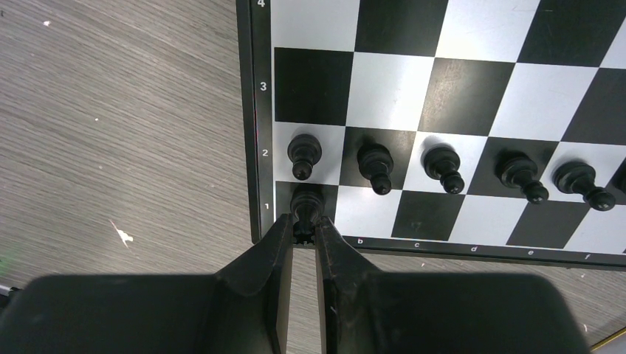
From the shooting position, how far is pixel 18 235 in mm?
214

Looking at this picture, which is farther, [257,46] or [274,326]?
[257,46]

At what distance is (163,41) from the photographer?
142 mm

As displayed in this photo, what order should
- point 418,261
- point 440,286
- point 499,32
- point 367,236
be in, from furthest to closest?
1. point 418,261
2. point 367,236
3. point 499,32
4. point 440,286

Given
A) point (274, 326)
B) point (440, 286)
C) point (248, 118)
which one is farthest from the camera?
point (248, 118)

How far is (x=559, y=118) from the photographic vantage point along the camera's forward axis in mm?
133

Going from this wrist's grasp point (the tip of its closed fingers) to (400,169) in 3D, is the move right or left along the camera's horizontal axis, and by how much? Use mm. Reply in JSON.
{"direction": "right", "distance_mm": 46}

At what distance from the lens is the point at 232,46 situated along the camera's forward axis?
0.463 feet

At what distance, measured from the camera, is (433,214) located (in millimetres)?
165

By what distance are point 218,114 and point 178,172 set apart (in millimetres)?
45

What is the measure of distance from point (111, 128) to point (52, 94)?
3.0 cm

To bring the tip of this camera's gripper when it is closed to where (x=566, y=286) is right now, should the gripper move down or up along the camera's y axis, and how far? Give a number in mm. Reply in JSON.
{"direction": "down", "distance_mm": 53}

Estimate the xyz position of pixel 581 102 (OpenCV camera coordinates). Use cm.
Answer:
(11.2, -3.2, 12.9)

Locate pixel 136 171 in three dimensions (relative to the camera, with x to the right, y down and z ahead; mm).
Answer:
(-98, -5, 181)

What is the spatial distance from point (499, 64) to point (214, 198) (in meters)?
0.156

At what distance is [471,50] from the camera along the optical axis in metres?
0.121

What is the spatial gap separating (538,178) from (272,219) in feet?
0.434

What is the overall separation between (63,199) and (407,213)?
0.205 metres

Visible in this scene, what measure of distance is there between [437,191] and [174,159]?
139 mm

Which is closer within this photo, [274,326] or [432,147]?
[274,326]

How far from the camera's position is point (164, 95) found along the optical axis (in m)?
0.155

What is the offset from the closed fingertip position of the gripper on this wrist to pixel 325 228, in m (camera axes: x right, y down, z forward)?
(0.009, 0.000, -0.031)

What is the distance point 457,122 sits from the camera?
5.40 inches

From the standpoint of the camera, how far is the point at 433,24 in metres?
0.117

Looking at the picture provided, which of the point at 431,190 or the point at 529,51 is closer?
the point at 529,51

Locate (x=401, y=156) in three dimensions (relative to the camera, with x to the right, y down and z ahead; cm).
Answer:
(4.3, -1.1, 14.8)

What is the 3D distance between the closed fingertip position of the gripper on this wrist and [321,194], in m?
0.019
